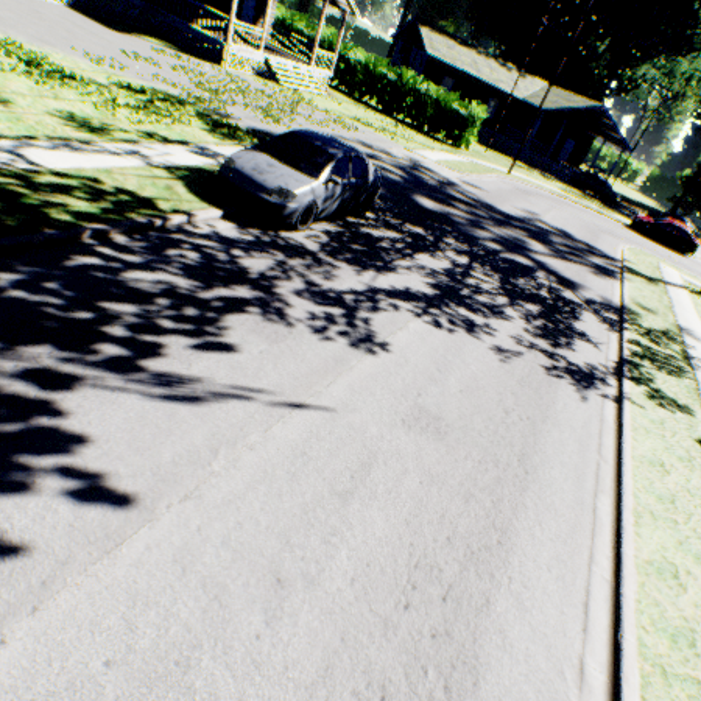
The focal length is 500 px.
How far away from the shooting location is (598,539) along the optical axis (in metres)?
5.95

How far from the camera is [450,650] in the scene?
13.6 feet

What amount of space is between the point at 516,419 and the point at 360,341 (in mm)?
2842

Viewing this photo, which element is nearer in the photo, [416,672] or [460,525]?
[416,672]

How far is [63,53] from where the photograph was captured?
17.3m

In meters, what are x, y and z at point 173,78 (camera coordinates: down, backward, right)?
(-9.90, -20.26, -6.32)

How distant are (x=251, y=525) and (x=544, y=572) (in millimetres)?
3259

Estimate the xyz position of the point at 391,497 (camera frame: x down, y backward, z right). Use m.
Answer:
(1.67, -5.49, 0.49)

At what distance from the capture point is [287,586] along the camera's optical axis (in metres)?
4.24

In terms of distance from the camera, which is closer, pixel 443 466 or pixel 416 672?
pixel 416 672

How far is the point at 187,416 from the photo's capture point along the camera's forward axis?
5627mm

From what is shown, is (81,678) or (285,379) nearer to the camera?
(81,678)

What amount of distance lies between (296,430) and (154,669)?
2.89 meters

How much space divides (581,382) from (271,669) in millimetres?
8443

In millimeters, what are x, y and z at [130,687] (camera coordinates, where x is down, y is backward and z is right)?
(2256, -3324, -1450)

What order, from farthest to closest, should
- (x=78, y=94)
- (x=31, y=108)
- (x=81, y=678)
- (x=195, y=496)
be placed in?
(x=78, y=94), (x=31, y=108), (x=195, y=496), (x=81, y=678)

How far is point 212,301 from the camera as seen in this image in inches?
308

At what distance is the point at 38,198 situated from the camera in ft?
28.0

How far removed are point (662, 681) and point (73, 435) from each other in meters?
6.17

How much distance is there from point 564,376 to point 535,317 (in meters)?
2.75

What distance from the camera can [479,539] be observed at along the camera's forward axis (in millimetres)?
5335

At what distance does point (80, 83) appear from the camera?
15214mm

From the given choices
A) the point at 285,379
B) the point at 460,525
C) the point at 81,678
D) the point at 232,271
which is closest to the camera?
the point at 81,678
